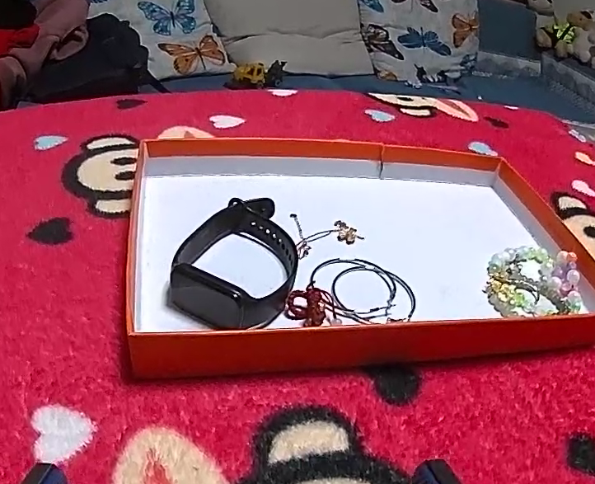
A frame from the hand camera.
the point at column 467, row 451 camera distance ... 211 millimeters.
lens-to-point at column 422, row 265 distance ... 322 millimeters.
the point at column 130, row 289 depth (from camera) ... 225 millimeters.
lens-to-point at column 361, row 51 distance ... 1889 millimeters.
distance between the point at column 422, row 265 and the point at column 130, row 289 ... 186 millimeters.
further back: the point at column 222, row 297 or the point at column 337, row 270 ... The point at column 337, row 270.
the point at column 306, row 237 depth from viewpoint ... 328 millimeters.
